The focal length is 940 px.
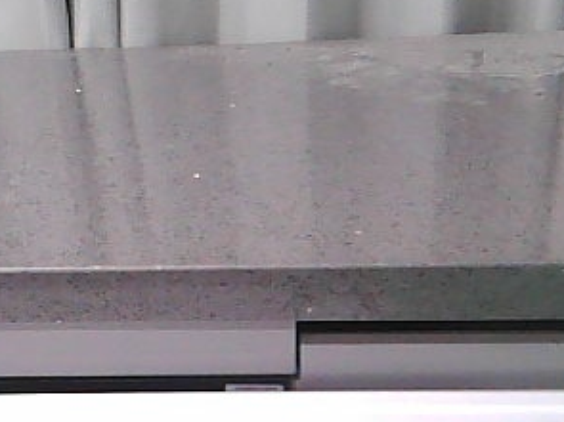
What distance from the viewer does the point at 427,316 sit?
0.594 m

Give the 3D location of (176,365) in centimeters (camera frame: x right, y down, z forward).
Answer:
(-7.0, 10.3, 62.0)

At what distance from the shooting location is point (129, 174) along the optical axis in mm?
735

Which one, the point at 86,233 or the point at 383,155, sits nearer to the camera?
the point at 86,233

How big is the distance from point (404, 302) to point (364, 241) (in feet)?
0.165

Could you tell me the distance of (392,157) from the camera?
0.761 metres

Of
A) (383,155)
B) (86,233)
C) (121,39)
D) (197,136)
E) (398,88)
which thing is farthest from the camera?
(121,39)

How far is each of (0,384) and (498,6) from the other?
32.39 inches

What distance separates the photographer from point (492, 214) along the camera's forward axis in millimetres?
651

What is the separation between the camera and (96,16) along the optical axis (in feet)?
3.785

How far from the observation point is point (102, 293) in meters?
0.585

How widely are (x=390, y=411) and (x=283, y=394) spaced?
2.76 inches

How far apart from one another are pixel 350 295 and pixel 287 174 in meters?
0.167

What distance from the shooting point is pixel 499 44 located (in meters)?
1.099

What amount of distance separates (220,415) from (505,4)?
2.556 feet

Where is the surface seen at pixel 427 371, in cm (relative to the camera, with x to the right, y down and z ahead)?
(9.5, 10.6, 62.7)

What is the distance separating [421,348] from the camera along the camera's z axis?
620mm

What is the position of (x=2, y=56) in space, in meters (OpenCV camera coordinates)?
(-0.335, -0.186, 1.119)

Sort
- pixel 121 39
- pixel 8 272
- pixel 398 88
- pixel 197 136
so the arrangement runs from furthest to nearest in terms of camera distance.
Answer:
1. pixel 121 39
2. pixel 398 88
3. pixel 197 136
4. pixel 8 272

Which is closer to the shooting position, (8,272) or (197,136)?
(8,272)

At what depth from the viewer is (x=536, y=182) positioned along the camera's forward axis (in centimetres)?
70.7

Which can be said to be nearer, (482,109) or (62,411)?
(62,411)

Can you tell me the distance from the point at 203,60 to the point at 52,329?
21.23 inches
